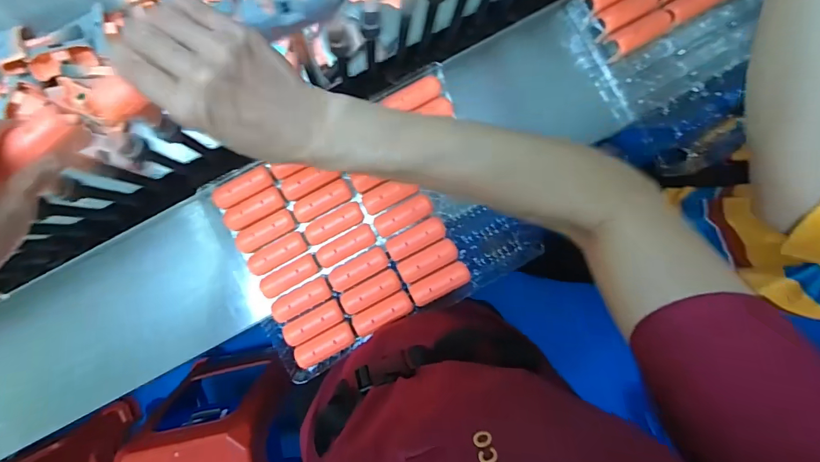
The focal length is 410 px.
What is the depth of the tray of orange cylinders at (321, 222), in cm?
52.8
